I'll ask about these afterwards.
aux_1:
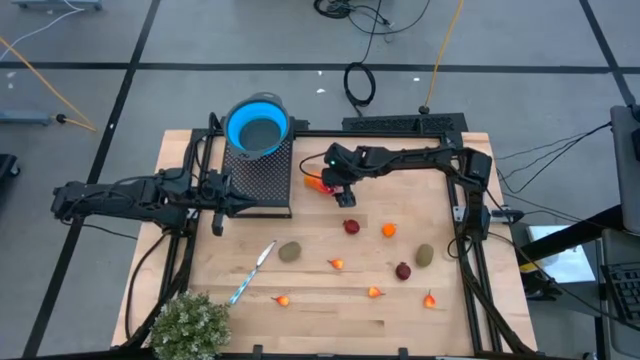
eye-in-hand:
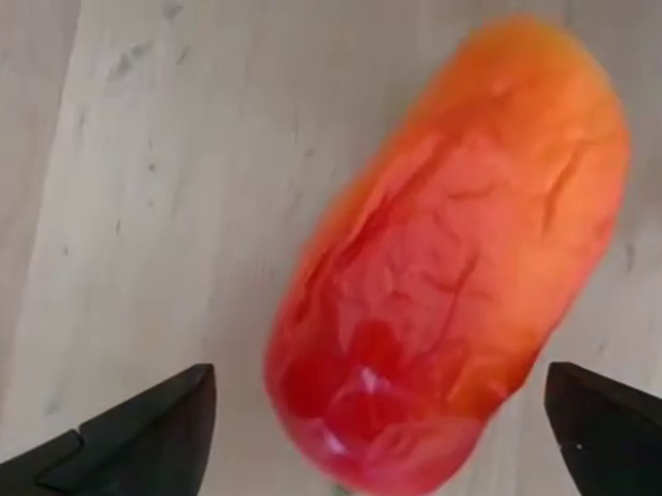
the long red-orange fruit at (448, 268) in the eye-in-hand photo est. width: 5 centimeters
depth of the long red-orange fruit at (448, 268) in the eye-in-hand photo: 10 centimeters
